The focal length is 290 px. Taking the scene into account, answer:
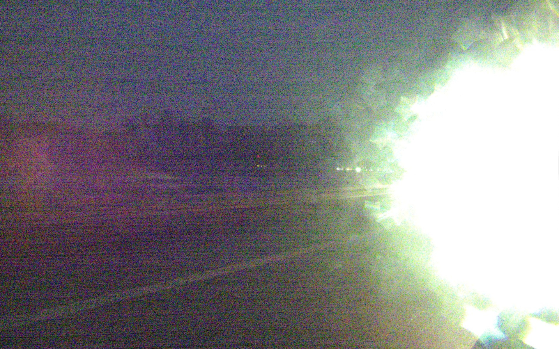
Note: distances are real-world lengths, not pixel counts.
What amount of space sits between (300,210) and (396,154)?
75.7 meters

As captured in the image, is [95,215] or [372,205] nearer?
[95,215]

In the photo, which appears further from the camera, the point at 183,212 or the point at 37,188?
the point at 37,188

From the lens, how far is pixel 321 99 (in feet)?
8.23

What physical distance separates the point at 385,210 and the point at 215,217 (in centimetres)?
705

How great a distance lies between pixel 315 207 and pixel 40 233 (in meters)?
8.73

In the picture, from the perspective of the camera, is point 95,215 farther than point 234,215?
No

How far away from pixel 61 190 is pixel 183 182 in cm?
2808

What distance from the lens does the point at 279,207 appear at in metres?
11.0

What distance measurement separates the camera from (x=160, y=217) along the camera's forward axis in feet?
26.1

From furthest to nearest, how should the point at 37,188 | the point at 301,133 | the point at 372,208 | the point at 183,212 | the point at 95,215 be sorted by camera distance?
the point at 37,188, the point at 372,208, the point at 183,212, the point at 95,215, the point at 301,133

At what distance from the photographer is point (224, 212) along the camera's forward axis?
30.1 ft

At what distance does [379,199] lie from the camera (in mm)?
15286

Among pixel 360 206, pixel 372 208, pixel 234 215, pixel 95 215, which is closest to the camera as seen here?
pixel 95 215

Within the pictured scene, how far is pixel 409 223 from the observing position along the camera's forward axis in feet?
29.1

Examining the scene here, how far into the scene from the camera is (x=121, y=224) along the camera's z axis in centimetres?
719

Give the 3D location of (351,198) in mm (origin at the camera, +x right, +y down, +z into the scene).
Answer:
(3725, 1304, 14232)

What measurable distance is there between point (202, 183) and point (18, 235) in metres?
62.0

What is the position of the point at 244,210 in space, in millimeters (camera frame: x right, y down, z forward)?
(-1068, 1284, 9816)

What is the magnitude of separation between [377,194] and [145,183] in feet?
177

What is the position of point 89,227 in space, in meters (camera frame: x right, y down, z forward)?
(-4.55, 1.33, 7.04)

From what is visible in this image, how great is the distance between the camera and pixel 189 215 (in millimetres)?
8385

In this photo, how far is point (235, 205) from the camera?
9518 mm
